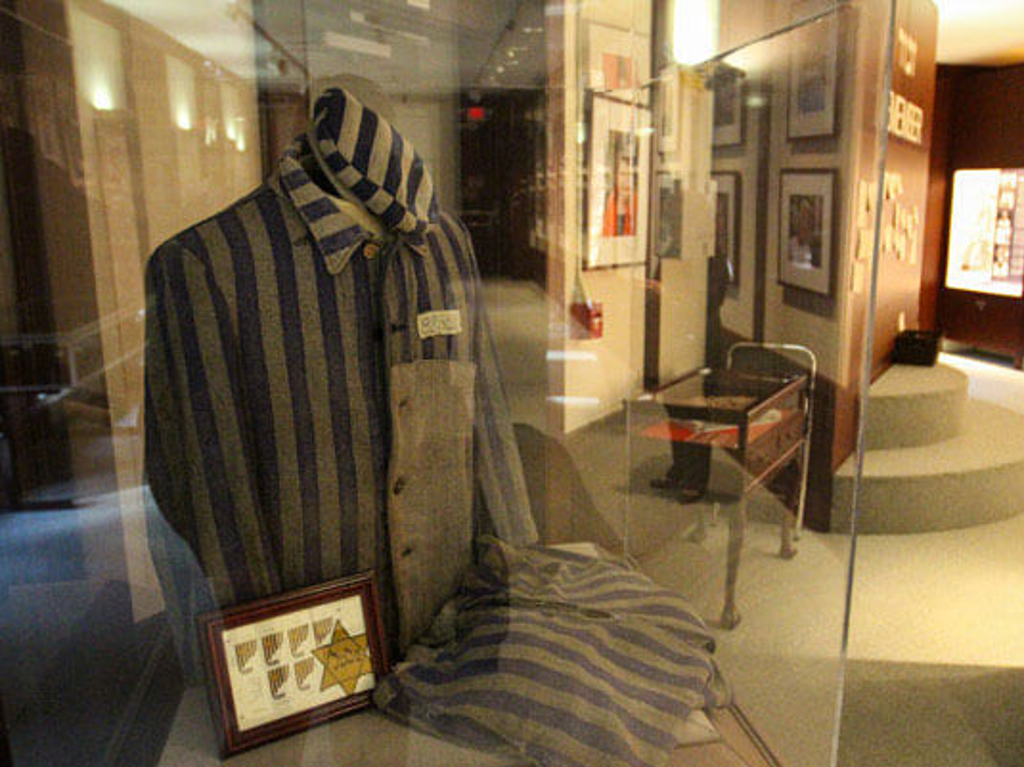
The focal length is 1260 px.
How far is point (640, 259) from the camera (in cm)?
223.0
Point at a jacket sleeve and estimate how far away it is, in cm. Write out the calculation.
Position in the image: (201, 433)
Endpoints: (171, 241), (228, 601)
Apparent size = sqrt((228 - 171)**2 + (601 - 241)**2) = 364 px
True size ~ 50.1 cm
Distance from the camera = focal length * true size / apparent size = 1260 * 50.1 / 364 = 173.4 cm
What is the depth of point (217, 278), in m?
1.719
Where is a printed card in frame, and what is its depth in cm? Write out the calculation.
Position in the image: (291, 660)
Endpoints: (211, 704), (378, 611)
Apparent size = sqrt((378 - 211)**2 + (704 - 611)**2) = 191 px
True size ~ 27.3 cm
Distance from the camera = focal length * true size / apparent size = 1260 * 27.3 / 191 = 180.1 cm
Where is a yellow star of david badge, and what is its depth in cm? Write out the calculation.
Position in the image: (343, 660)
Endpoints: (341, 624), (343, 691)
Apparent size = sqrt((343 - 341)**2 + (691 - 624)**2) = 67 px
True size ~ 9.8 cm
Distance from the camera = focal length * true size / apparent size = 1260 * 9.8 / 67 = 184.3 cm
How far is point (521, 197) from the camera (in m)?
1.937
